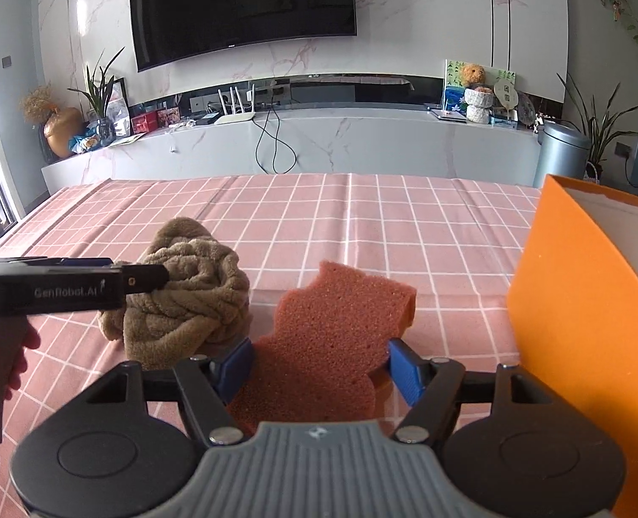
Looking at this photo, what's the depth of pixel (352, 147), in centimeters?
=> Approx. 136.1 cm
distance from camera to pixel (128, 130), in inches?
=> Approx. 62.1 in
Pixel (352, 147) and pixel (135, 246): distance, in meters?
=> Approx. 1.191 m
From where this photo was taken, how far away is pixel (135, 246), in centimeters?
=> Approx. 33.8 cm
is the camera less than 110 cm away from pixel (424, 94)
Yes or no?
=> No
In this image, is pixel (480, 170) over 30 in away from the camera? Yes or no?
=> Yes
